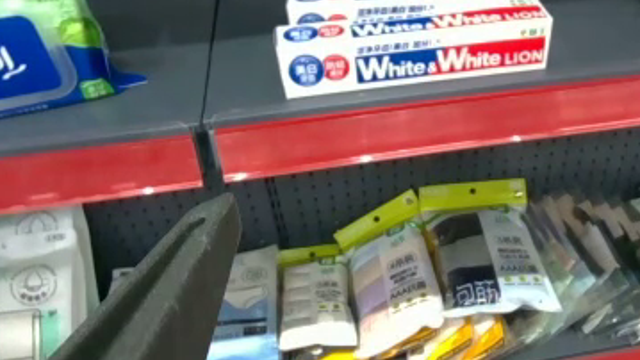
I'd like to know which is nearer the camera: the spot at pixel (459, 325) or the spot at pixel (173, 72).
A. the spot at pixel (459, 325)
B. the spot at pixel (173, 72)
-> B
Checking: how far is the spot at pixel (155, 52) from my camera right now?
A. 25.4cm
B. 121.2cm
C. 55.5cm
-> C
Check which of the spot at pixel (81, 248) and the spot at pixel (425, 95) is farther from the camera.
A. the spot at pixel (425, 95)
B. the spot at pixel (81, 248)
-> B
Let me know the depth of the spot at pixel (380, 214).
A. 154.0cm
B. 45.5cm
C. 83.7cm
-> C
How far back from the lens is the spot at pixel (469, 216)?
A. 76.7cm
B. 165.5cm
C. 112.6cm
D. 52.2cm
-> A
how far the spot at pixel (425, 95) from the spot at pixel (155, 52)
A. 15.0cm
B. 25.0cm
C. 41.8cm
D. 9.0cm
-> B
